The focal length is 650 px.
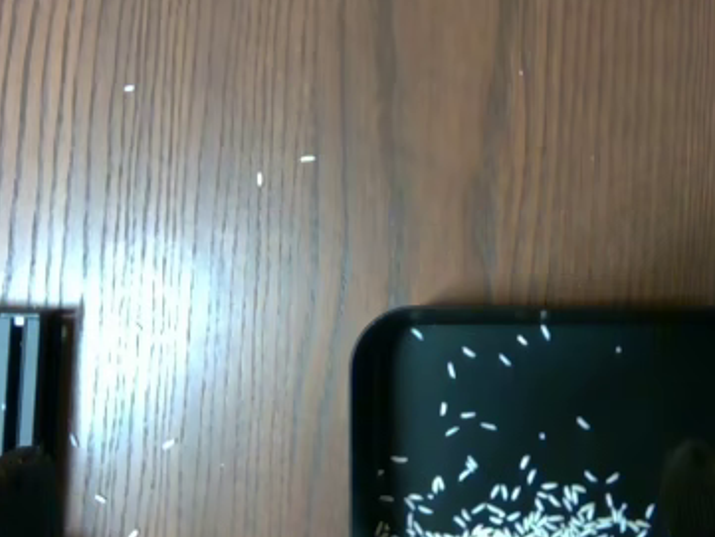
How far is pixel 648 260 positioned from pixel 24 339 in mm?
282

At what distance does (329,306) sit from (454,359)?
61mm

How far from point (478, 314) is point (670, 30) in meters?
0.160

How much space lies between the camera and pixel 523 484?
288 millimetres

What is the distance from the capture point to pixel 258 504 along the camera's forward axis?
0.973 ft

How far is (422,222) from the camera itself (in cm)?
29.5

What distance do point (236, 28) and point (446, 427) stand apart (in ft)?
0.682

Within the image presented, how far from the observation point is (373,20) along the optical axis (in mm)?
297

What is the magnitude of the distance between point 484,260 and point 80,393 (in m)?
0.197

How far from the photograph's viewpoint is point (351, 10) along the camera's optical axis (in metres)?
0.297

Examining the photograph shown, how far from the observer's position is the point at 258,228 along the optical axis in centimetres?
29.8

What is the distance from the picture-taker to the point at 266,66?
0.980 feet

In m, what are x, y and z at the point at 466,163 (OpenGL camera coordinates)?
(0.050, 0.048, -0.295)

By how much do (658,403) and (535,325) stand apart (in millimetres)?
64

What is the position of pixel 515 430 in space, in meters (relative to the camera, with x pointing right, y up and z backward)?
(0.071, -0.072, -0.289)

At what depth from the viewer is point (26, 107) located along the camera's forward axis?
0.994 ft

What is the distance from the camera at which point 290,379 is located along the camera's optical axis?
0.297 metres

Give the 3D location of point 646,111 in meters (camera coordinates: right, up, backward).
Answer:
(0.133, 0.072, -0.291)
